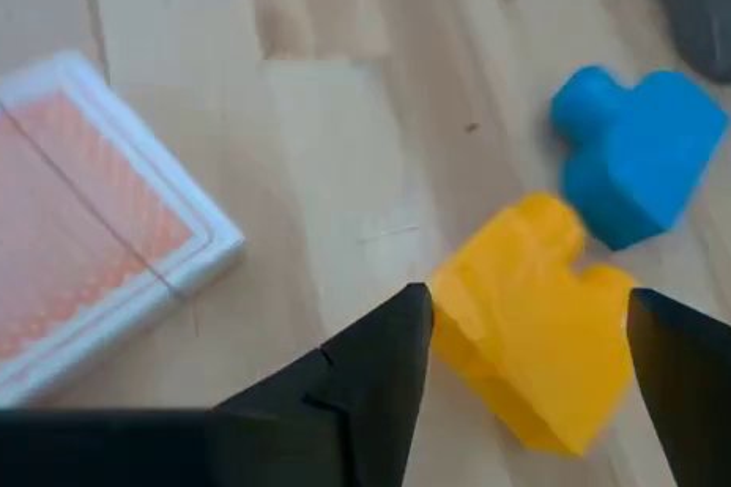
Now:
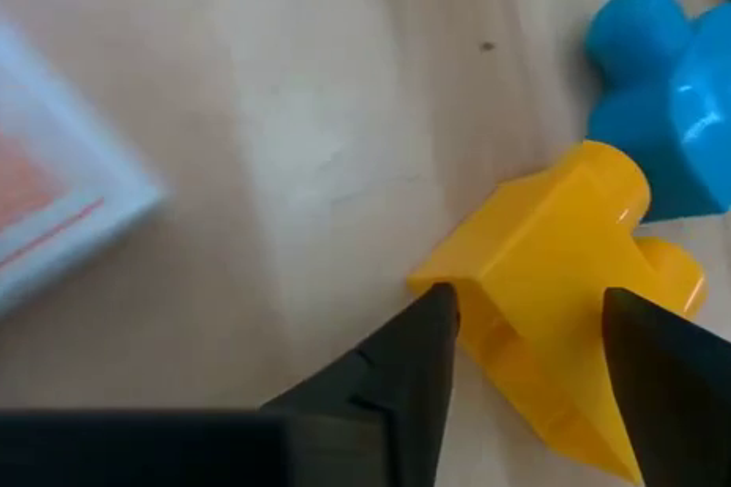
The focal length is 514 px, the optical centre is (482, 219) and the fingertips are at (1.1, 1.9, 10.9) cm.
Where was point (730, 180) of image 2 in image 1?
[670, 207]
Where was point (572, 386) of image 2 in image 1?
[523, 386]
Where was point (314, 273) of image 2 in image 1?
[346, 295]
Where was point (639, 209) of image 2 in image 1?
[576, 244]
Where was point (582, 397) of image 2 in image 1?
[530, 393]
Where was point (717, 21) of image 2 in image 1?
[649, 87]
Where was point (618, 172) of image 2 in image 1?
[552, 216]
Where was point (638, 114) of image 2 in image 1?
[591, 166]
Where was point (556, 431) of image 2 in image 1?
[524, 429]
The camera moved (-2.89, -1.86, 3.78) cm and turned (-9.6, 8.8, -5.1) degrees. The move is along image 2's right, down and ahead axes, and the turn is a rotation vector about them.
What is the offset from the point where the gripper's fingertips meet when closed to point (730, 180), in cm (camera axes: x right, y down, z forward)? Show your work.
Match in image 1: (670, 207)
Lens distortion: small
Without the rotation = (670, 207) rotated by (9.6, -8.8, 5.1) degrees = (591, 135)
Disparity in x = 591 - 730 = -139 px
Pixels from centre = 591 - 482 = 109 px
Depth = (focal length · move right - pixels from centre · move ahead) / disparity = (514 · (-2.89) - 109 · 3.78) / (-139) = (-1485.46 - 412.02) / (-139) = -1897.48 / (-139) = 13.7 cm
Right of the camera = (x - centre x) · depth / focal length = (730 - 482) · 13.7 / 514 = 6.6 cm
Down from the camera = (y - centre y) · depth / focal length = (180 - 219) · 13.7 / 514 = -1.0 cm
From the fingertips = (right, down, depth) - fingertips = (6.6, -1.0, 13.7) - (1.1, 1.9, 10.9) = (5.5, -2.9, 2.8) cm
Between the fingers? no
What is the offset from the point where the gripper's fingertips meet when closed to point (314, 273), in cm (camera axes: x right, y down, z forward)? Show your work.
Match in image 1: (346, 295)
Lens distortion: small
Without the rotation = (346, 295) rotated by (9.6, -8.8, 5.1) degrees = (256, 193)
Disparity in y = 193 - 273 = -80 px
Pixels from centre = 193 - 219 = -26 px
Depth = (focal length · move down - pixels from centre · move ahead) / disparity = (514 · (-1.86) - (-26) · 3.78) / (-80) = (-956.04 - (-98.28)) / (-80) = -857.76 / (-80) = 10.7 cm
Right of the camera = (x - centre x) · depth / focal length = (314 - 482) · 10.7 / 514 = -3.5 cm
Down from the camera = (y - centre y) · depth / focal length = (273 - 219) · 10.7 / 514 = 1.1 cm
From the fingertips = (right, down, depth) - fingertips = (-3.5, 1.1, 10.7) - (1.1, 1.9, 10.9) = (-4.6, -0.8, -0.2) cm
Between the fingers? maybe
